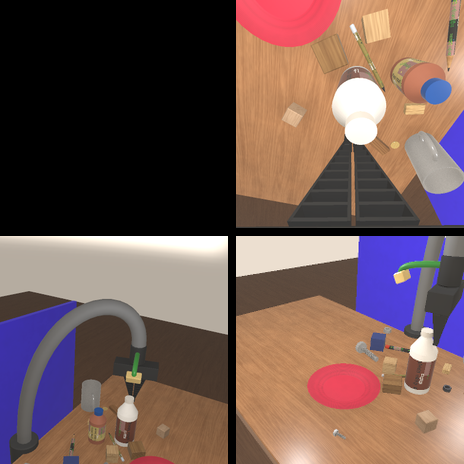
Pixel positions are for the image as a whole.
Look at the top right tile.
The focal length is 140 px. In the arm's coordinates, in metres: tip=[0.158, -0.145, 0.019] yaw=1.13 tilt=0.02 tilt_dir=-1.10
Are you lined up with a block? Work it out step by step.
Block: at (330, 53)
Where the gripper would land: (352, 130)
Offset right in the picture ≈ -0.037 m
Offset up in the picture ≈ 0.084 m
Picture right, in the arm's axes = (cos(yaw), sin(yaw)) = (cos(1.13), sin(1.13)) = (0.427, 0.904)
Picture up, in the arm's axes = (-sin(yaw), cos(yaw)) = (-0.904, 0.427)
Move = offset right * picture right + offset up * picture up = -0.037 * (0.427, 0.904) + 0.084 * (-0.904, 0.427) = (-0.092, 0.002) m
New position = tip + move = (0.158, -0.145) + (-0.092, 0.002) = (0.066, -0.143) m
Length of the move = sqrt((-0.092)^2 + 0.002^2) = 0.092 m
Lined up (within 0.02 m)? 0.092 >= 0.02, so no
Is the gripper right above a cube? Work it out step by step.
Cube: at (293, 114)
Where the gripper would land: (352, 130)
Offset right in the picture ≈ -0.117 m
Offset up in the picture ≈ -0.028 m (as if seen from straight overhead; perspective puts the point's pixel above the landing spot)
Picture right, in the arm's axes = (cos(yaw), sin(yaw)) = (cos(1.13), sin(1.13)) = (0.427, 0.904)
Picture up, in the arm's axes = (-sin(yaw), cos(yaw)) = (-0.904, 0.427)
Move = offset right * picture right + offset up * picture up = -0.117 * (0.427, 0.904) + (-0.028) * (-0.904, 0.427) = (-0.025, -0.118) m
New position = tip + move = (0.158, -0.145) + (-0.025, -0.118) = (0.133, -0.263) m
Length of the move = sqrt((-0.025)^2 + (-0.118)^2) = 0.121 m
Lined up (within 0.02 m)? 0.121 >= 0.02, so no
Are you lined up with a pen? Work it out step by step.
Pen: at (366, 56)
Where the gripper would land: (352, 130)
Offset right in the picture ≈ 0.025 m
Offset up in the picture ≈ 0.078 m
Picture right, in the arm's axes = (cos(yaw), sin(yaw)) = (cos(1.13), sin(1.13)) = (0.427, 0.904)
Picture up, in the arm's axes = (-sin(yaw), cos(yaw)) = (-0.904, 0.427)
Move = offset right * picture right + offset up * picture up = 0.025 * (0.427, 0.904) + 0.078 * (-0.904, 0.427) = (-0.060, 0.056) m
New position = tip + move = (0.158, -0.145) + (-0.060, 0.056) = (0.098, -0.089) m
Length of the move = sqrt((-0.060)^2 + 0.056^2) = 0.082 m
Lined up (within 0.02 m)? 0.082 >= 0.02, so no
